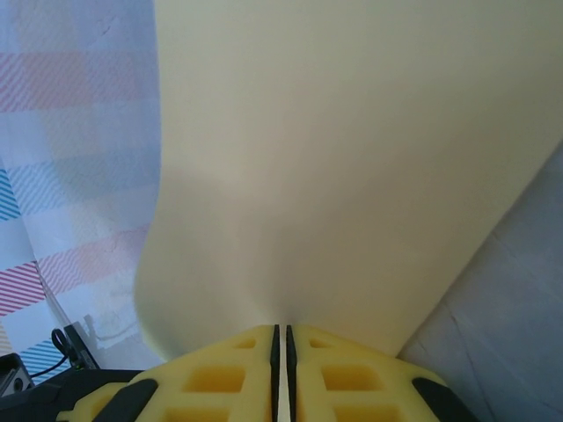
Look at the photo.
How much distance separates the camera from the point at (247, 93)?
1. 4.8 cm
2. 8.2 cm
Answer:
2
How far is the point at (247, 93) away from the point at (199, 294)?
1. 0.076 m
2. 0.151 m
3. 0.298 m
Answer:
1
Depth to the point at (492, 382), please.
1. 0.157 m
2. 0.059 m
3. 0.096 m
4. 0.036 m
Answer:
2
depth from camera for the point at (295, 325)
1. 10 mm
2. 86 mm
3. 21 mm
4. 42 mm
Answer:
2
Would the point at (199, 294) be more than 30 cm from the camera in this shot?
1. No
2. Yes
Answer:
1
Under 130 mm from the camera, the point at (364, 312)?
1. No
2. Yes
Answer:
2
